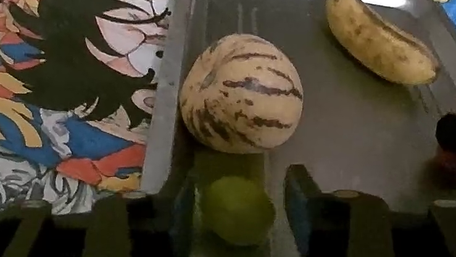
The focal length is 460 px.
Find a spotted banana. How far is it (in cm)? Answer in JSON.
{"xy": [379, 41], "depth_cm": 26.4}
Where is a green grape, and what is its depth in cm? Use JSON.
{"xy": [237, 211], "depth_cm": 14.9}
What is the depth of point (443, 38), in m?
0.312
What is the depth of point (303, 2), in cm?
33.3
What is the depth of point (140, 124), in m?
0.206
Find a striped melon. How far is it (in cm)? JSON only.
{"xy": [241, 91], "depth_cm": 17.7}
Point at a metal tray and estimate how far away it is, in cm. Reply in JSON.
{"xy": [364, 136], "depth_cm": 22.9}
